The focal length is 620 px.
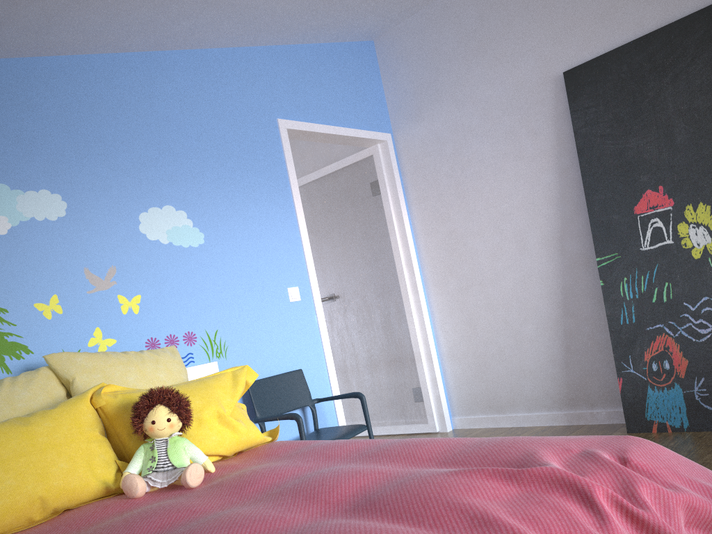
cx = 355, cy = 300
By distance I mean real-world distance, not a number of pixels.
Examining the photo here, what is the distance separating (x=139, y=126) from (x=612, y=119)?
244cm

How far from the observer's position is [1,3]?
217 centimetres

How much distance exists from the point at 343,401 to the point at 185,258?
7.11 ft

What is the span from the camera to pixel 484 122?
12.8 ft

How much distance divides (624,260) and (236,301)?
2053 mm

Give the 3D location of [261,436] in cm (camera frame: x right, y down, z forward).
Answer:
(-35, 51, 231)

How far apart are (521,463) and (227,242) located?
87.1 inches

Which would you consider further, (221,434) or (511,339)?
(511,339)

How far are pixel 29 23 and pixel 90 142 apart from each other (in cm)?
54

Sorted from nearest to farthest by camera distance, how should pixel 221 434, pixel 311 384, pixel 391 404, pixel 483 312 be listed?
1. pixel 221 434
2. pixel 311 384
3. pixel 483 312
4. pixel 391 404

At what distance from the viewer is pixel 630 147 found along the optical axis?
3.22m

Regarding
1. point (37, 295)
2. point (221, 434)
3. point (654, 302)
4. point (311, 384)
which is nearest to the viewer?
point (221, 434)

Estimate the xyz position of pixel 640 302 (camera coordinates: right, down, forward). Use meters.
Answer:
(1.48, 0.01, 3.20)

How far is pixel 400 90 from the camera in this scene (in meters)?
4.31

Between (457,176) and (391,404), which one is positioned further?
(391,404)

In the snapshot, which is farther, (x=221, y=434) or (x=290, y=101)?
(x=290, y=101)

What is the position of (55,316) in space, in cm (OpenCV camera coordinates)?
(-125, 7, 256)

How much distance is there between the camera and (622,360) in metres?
3.27

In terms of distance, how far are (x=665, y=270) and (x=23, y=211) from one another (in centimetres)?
300

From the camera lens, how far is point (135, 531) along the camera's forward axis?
145 cm

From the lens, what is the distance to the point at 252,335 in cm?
324

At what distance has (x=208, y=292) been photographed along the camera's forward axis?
3094mm

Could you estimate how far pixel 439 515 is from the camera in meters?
1.18
